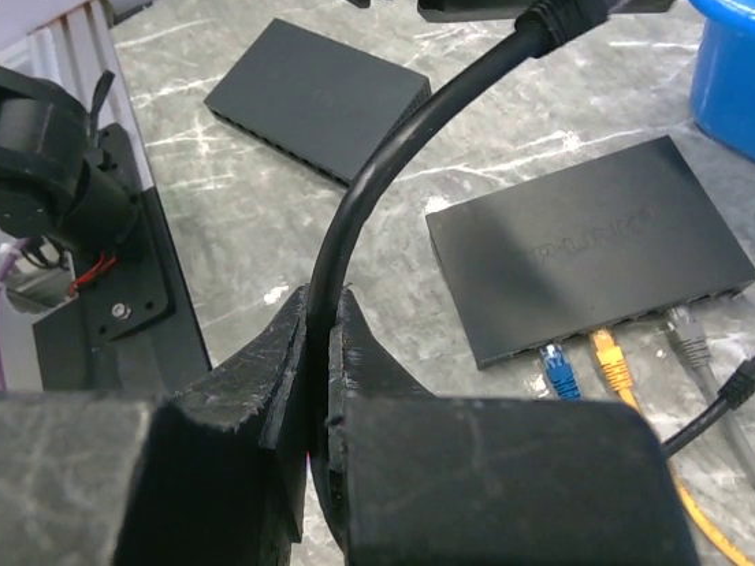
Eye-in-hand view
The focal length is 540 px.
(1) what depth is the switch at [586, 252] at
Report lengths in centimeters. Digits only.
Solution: 31.4
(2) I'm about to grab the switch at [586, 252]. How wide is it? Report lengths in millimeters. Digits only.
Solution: 99
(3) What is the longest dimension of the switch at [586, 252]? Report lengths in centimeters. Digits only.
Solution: 15.7
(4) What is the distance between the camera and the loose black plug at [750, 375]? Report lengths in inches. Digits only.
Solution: 10.7
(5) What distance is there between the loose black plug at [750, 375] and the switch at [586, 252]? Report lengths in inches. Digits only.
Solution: 3.9
